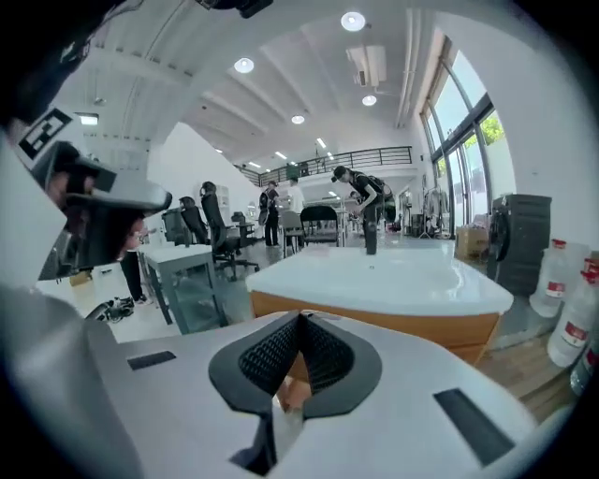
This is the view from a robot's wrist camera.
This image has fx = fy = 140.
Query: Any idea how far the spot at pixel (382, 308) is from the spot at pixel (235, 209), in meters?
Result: 4.7 m
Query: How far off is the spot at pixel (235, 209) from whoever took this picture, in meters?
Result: 4.2 m
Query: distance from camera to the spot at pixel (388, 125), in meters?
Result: 4.3 m
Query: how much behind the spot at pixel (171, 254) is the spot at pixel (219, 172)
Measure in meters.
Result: 2.7 m
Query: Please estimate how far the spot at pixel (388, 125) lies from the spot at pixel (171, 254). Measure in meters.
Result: 7.5 m
